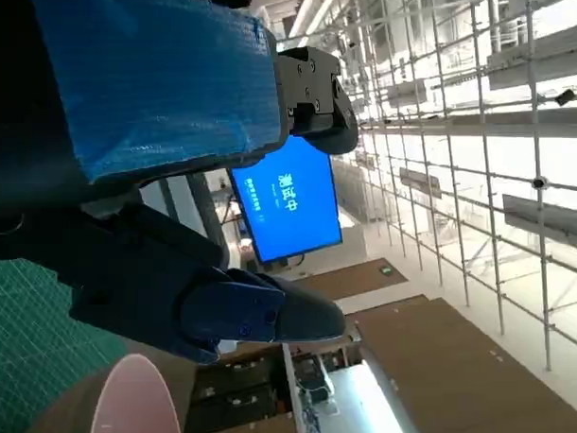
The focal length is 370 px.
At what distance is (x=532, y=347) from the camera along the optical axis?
2992 mm

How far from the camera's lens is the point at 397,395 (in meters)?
2.607

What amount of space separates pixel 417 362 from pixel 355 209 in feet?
8.560

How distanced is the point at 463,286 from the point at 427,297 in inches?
16.17

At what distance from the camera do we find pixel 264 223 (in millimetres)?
1363

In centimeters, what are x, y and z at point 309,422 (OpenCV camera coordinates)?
(14.7, 142.3, 255.0)

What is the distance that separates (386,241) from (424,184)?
1.091 metres

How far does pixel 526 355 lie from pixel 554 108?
1.881m

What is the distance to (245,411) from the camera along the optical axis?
8.920 feet

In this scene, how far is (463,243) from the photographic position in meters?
3.886

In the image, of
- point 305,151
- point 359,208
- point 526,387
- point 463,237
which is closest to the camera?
point 305,151

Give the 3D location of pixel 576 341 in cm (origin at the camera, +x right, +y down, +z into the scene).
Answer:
(213.0, 92.7, 271.9)

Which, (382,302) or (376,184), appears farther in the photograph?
(376,184)

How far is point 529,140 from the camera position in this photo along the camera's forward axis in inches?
107.84

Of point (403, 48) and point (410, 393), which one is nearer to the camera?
point (410, 393)

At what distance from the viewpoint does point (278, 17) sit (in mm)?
5105

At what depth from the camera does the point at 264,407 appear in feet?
8.902

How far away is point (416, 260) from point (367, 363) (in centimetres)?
197.8

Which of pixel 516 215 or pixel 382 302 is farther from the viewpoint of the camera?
pixel 382 302

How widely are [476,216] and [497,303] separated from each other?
834 mm

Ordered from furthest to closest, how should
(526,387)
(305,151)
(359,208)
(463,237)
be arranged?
(359,208), (463,237), (526,387), (305,151)

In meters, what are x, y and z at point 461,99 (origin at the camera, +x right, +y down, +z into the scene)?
(1.596, -1.081, 3.408)

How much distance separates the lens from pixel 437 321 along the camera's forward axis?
3.320 m
